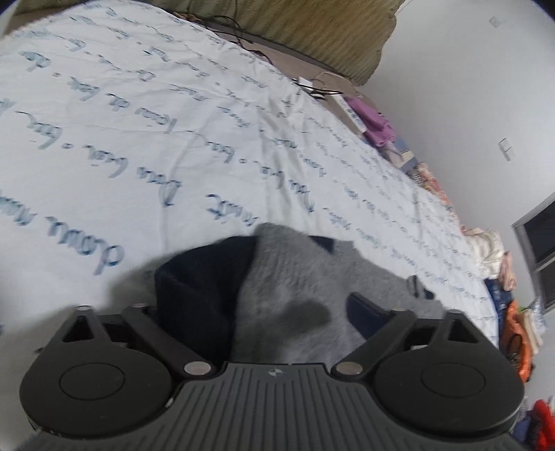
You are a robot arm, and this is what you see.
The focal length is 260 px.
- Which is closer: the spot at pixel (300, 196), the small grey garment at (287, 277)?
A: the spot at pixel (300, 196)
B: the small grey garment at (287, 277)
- B: the small grey garment at (287, 277)
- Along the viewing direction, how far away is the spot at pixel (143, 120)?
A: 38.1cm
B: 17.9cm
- B: 17.9cm
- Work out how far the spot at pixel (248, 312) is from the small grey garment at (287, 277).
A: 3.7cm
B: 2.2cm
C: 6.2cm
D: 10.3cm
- A: 3.7cm
